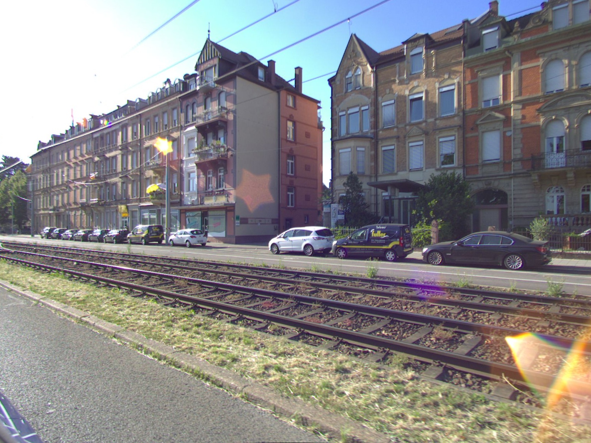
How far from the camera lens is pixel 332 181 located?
33190 millimetres

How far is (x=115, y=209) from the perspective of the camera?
4964 centimetres

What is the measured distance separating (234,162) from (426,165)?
16.3 m

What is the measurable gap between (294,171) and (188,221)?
12.0 m

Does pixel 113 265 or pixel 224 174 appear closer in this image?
pixel 113 265

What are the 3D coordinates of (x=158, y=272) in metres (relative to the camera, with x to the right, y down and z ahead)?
(-4.91, 1.76, 13.13)

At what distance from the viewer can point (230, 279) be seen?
36.4 feet

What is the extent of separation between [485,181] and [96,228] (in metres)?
51.7

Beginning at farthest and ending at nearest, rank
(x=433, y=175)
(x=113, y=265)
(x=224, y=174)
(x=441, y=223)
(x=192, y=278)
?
1. (x=224, y=174)
2. (x=433, y=175)
3. (x=441, y=223)
4. (x=113, y=265)
5. (x=192, y=278)

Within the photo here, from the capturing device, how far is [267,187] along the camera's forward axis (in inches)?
1424

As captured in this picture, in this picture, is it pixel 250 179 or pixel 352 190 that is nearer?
pixel 352 190

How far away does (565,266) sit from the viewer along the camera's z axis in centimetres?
1511

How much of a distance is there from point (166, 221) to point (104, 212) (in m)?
15.8

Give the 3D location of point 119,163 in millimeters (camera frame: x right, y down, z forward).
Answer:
(-23451, -7485, 48675)

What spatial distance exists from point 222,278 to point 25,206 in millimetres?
88299

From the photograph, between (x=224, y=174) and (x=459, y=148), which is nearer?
(x=459, y=148)

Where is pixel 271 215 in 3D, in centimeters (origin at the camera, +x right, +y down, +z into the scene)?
(-240, -57, 3657)

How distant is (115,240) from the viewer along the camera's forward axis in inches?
1488

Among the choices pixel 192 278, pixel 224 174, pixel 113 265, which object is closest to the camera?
pixel 192 278

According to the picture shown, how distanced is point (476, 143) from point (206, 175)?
2387cm

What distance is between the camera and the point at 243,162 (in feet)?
111

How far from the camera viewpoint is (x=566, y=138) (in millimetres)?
22015

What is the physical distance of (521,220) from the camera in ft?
77.2
